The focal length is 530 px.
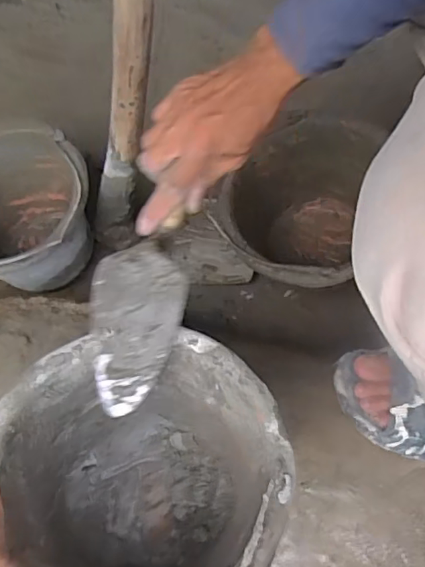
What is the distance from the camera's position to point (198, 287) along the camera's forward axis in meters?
0.86

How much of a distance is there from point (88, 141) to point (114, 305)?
23.27 inches

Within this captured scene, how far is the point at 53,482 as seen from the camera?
495 millimetres

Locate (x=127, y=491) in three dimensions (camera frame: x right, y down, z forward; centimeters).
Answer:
(-9.2, 23.2, 55.0)

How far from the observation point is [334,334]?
2.299 ft

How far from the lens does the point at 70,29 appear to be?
1085mm

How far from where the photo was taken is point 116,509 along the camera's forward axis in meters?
0.54

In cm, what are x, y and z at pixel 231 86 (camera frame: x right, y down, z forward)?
(1.8, -16.7, 48.7)

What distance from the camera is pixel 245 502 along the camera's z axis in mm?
445

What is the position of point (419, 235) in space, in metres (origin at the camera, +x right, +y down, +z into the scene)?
(0.079, -0.016, 0.201)

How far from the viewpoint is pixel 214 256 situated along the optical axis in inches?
34.56

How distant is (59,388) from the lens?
46.5cm

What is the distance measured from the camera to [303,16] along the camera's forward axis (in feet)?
1.45

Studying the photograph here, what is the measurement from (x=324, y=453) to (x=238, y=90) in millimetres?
385
